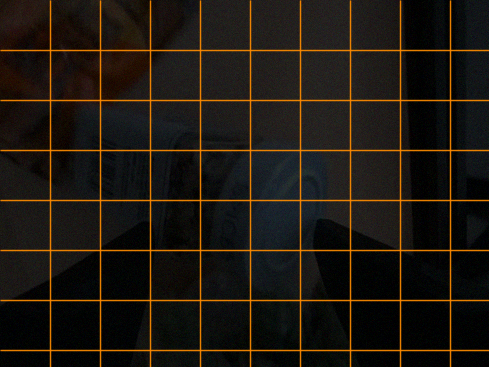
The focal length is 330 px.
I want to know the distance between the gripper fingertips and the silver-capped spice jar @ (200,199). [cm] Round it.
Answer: about 2 cm
